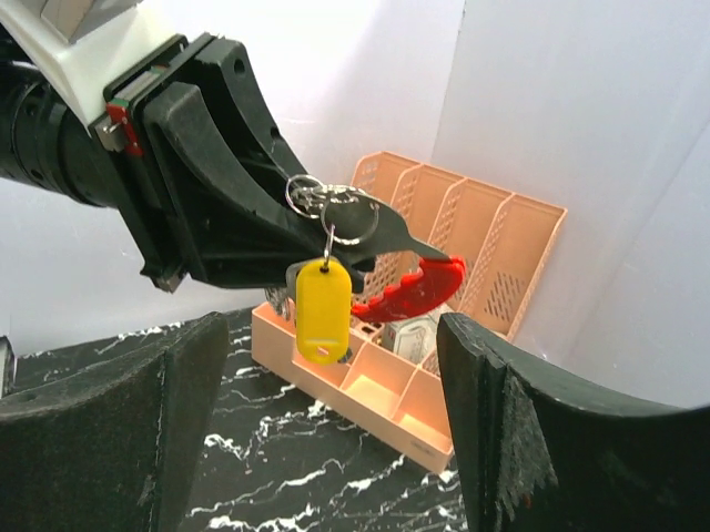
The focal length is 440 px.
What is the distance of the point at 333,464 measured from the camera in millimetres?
533

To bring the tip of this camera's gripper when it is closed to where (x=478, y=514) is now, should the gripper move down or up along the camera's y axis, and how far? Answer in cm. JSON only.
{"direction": "down", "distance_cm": 4.3}

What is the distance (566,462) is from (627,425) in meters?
0.02

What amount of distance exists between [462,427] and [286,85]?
0.64 m

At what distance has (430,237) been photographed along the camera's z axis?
2.196 ft

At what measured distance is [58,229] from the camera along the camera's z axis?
59.2 centimetres

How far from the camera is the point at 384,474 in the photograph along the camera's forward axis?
1.741 feet

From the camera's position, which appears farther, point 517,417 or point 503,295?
point 503,295

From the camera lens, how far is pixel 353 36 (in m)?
0.67

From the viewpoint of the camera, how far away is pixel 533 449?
7.5 cm

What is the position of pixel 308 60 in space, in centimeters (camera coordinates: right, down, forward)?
(-7.1, -31.7, 65.5)

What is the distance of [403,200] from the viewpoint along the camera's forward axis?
73.3cm

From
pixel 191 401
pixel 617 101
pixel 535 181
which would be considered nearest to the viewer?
pixel 191 401

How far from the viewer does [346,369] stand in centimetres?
60.6

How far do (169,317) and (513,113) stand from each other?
67.0 centimetres

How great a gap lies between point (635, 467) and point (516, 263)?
0.70m

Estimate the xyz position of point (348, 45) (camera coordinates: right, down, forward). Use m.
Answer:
(-0.011, -0.349, 0.676)

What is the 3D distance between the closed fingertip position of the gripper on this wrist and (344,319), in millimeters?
31

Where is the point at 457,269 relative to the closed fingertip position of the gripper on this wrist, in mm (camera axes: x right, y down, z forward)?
(54, -17, 47)

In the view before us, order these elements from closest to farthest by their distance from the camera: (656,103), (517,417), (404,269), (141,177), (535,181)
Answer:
(517,417) < (141,177) < (656,103) < (535,181) < (404,269)

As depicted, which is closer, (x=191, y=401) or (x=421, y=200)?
(x=191, y=401)

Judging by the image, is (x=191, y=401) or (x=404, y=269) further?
(x=404, y=269)

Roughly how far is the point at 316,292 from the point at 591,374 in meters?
0.64

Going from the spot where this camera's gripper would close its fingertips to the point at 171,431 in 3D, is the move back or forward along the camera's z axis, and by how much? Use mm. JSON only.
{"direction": "back", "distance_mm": 50}

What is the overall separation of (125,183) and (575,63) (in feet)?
2.18

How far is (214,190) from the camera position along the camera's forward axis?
0.17 metres

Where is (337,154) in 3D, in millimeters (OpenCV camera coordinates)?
(-31, -201, 760)
